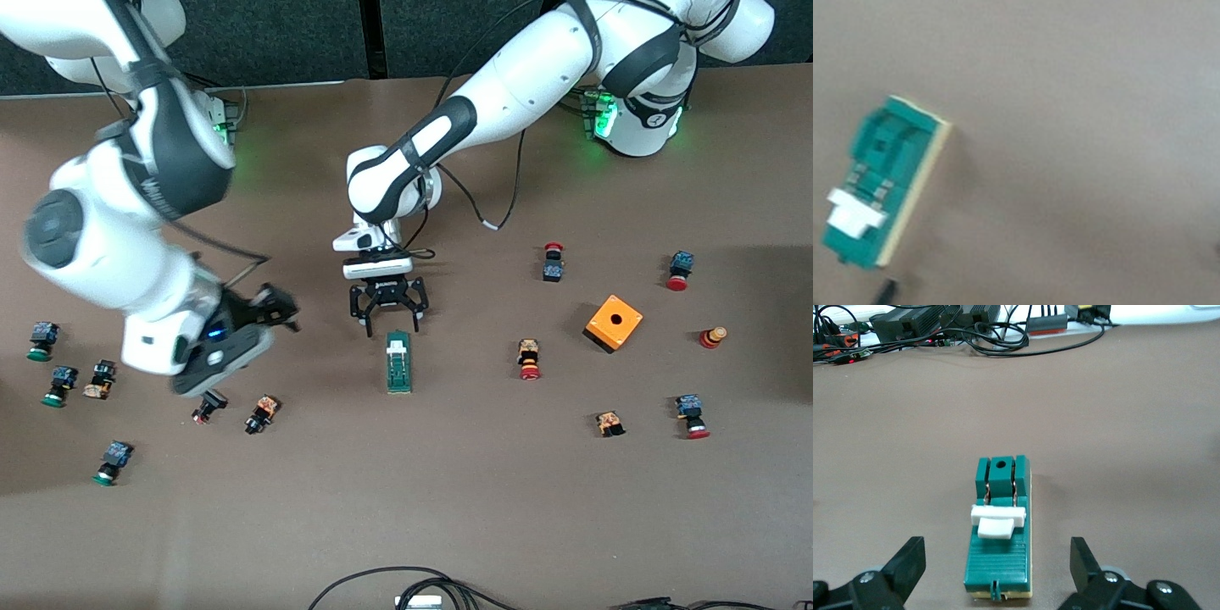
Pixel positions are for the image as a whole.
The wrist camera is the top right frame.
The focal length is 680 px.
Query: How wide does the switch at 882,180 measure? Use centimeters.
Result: 5.5 centimeters
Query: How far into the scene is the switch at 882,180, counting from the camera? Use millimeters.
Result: 475 millimeters
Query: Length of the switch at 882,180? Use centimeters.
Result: 12.5 centimeters
